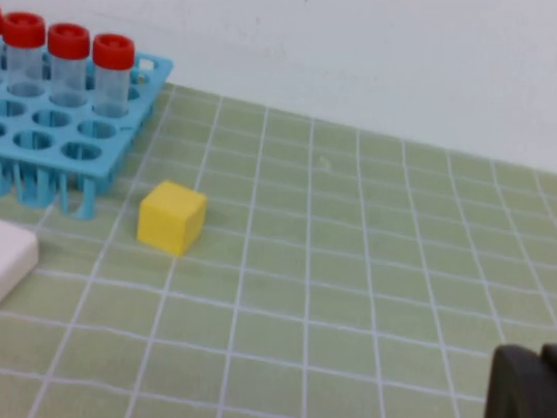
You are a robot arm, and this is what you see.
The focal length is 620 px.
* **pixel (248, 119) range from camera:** 0.671 m
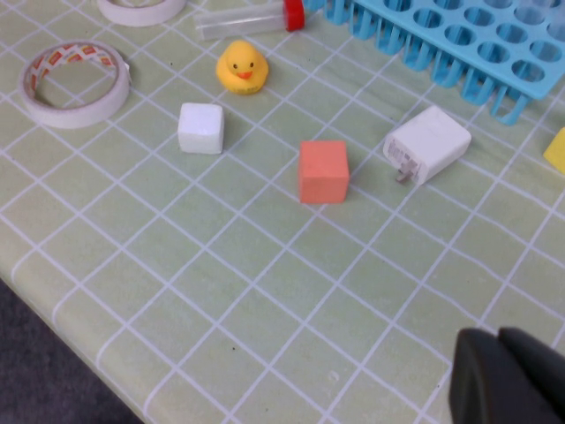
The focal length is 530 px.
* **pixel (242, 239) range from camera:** 0.431 m
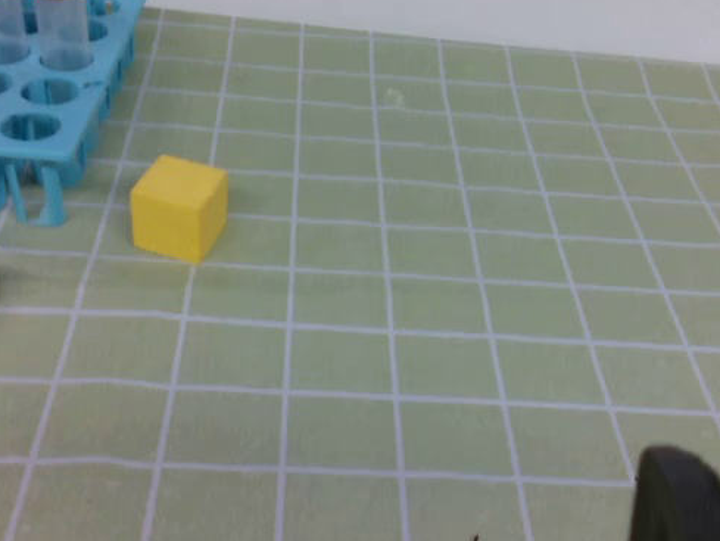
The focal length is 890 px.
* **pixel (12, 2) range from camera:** 0.466 m
